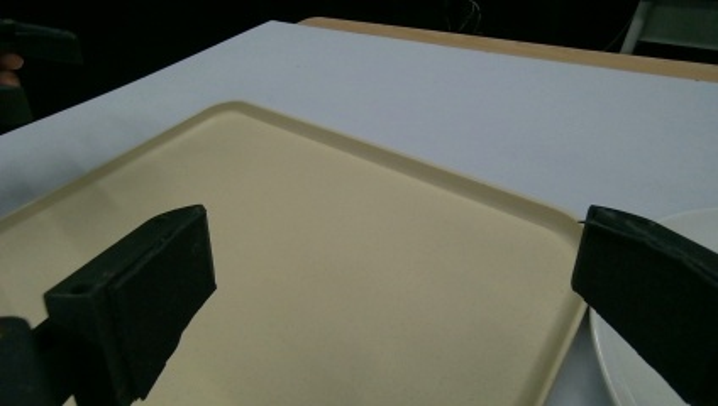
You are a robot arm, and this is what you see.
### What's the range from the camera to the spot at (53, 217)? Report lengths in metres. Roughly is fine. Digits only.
0.30

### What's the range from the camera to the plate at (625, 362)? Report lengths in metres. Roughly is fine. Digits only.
0.16

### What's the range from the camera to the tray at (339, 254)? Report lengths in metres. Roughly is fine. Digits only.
0.24

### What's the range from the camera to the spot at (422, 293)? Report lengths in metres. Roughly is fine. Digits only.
0.21

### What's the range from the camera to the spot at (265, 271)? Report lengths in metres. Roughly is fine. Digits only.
0.23

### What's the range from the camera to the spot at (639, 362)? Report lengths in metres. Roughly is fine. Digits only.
0.16

